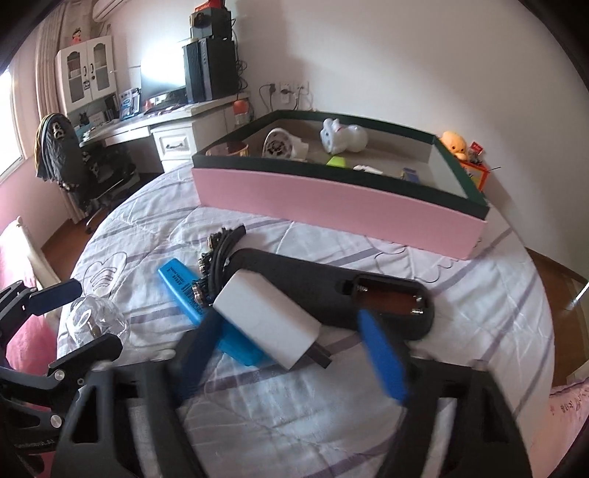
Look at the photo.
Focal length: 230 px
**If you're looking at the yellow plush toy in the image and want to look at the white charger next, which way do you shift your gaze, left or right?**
left

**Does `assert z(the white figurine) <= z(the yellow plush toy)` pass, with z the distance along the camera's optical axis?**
yes

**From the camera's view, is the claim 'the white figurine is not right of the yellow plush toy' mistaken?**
no

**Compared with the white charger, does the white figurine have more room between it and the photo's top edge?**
no

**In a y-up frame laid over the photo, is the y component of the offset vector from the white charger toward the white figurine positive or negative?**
positive

